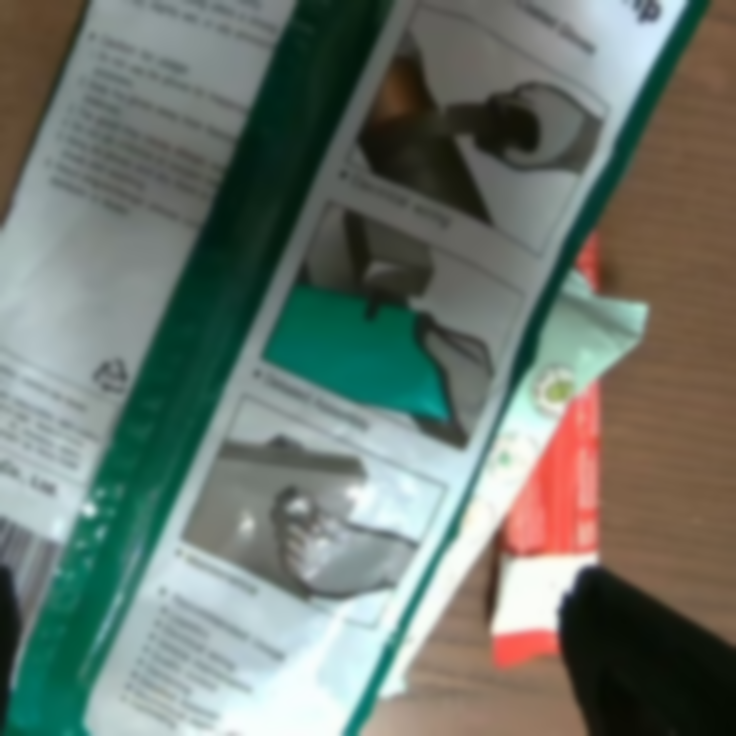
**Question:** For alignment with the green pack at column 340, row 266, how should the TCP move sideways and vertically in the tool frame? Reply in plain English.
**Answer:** Lining the jaws up with the green pack at column 340, row 266 requires a translation of 0.013 m to the right and 0.028 m up.

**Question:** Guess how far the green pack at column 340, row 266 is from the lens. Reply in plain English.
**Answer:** The z-distance from the camera to the green pack at column 340, row 266 is 0.146 m.

